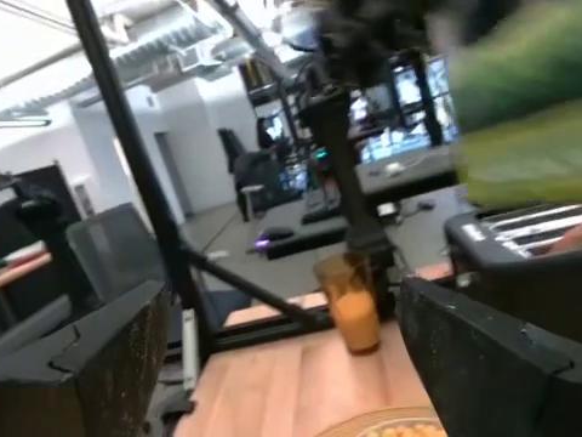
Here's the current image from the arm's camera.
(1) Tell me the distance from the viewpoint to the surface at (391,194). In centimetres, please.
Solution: 121.4 centimetres.
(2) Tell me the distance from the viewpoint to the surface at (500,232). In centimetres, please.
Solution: 58.5 centimetres.
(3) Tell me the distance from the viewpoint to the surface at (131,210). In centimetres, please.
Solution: 228.1 centimetres.
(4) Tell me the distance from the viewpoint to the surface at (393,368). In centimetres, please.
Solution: 61.2 centimetres.
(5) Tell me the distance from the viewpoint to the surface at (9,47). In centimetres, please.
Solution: 321.0 centimetres.
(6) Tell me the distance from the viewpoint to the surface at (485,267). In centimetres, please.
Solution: 49.2 centimetres.
